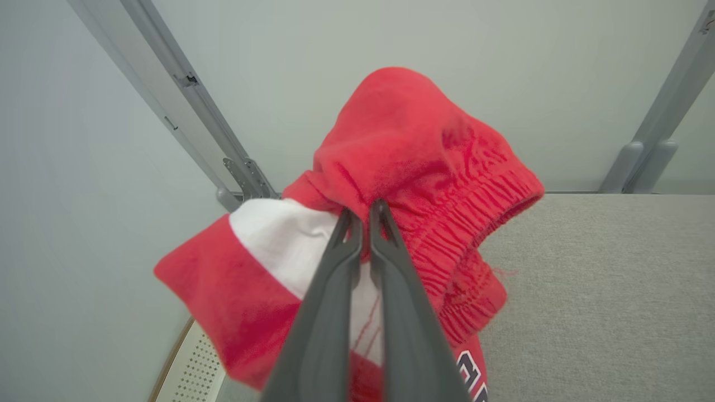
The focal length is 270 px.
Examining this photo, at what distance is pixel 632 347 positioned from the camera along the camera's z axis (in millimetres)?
234

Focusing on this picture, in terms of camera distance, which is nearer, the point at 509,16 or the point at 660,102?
the point at 509,16

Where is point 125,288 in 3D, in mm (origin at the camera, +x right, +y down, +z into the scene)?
(-425, 176, 482)

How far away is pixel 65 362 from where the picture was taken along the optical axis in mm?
377

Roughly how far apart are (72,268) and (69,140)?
0.659 ft

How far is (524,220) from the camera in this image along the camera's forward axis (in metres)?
0.355

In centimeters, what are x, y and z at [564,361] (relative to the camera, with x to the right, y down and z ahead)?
(18.8, 15.4, 23.9)

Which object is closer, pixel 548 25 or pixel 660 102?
pixel 548 25

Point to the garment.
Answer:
(425,168)

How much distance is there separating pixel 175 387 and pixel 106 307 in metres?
0.216

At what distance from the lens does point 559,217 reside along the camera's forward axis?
13.80 inches

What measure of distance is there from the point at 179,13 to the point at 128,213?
0.416m

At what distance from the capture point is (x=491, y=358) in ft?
0.832

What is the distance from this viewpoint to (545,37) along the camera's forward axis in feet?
1.520

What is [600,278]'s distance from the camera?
28.2 centimetres

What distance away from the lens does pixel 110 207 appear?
46.5 cm

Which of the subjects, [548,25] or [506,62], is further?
[506,62]

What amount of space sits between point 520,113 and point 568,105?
87 millimetres
